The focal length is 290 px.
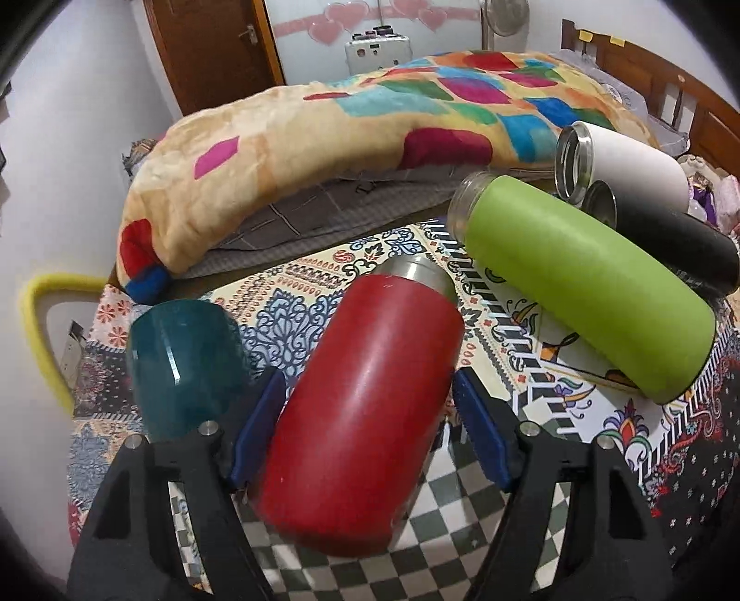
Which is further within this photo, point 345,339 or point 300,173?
point 300,173

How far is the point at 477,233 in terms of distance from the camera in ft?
0.50

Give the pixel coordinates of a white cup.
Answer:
(625, 161)

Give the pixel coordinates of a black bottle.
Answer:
(671, 240)

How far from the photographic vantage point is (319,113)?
362mm

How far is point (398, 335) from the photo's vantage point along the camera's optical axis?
10.2cm

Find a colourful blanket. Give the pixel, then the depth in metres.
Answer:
(352, 119), 0.349 metres

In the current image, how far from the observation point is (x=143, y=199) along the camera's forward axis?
0.39 m

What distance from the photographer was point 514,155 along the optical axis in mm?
419

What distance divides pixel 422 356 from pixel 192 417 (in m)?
0.10

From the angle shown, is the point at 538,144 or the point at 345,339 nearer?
the point at 345,339

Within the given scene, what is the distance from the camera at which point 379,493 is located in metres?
0.08

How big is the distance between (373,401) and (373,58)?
167.7 cm

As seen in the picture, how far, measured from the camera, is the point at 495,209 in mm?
141

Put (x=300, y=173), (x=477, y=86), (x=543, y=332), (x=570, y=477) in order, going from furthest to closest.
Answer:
(x=477, y=86) → (x=300, y=173) → (x=543, y=332) → (x=570, y=477)

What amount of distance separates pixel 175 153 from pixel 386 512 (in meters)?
0.65

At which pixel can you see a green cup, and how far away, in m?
(583,281), 0.111 m

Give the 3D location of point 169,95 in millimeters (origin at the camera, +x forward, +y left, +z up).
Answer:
(1484, 1712, 1726)

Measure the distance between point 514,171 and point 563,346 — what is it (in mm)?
420

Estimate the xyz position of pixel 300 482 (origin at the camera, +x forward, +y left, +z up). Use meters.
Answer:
(0.074, 0.022, -0.058)

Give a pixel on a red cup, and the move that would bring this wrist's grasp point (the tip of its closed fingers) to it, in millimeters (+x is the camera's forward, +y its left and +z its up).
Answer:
(366, 370), offset (-36, 1, 10)

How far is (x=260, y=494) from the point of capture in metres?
0.08

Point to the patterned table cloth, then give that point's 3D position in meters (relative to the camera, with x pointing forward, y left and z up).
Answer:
(296, 304), at (0.192, 0.051, -0.005)
